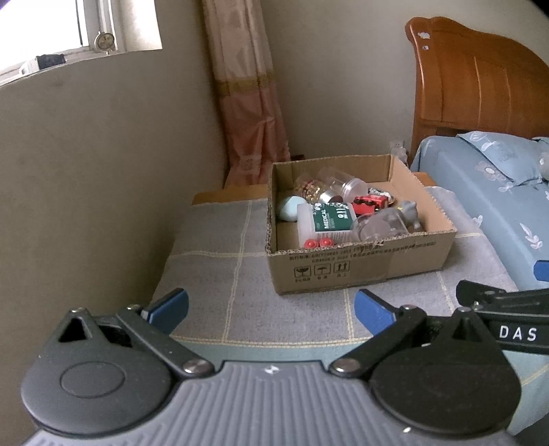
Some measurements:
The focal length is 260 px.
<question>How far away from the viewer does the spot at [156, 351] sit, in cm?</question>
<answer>6.4 cm.</answer>
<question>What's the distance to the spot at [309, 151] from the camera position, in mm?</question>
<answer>1304 mm.</answer>
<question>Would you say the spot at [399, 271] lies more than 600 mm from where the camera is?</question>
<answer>No.</answer>
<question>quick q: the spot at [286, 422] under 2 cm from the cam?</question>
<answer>No.</answer>
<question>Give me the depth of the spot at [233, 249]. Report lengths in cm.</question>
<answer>40.8 cm.</answer>
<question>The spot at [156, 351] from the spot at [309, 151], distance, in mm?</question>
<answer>1340 mm.</answer>
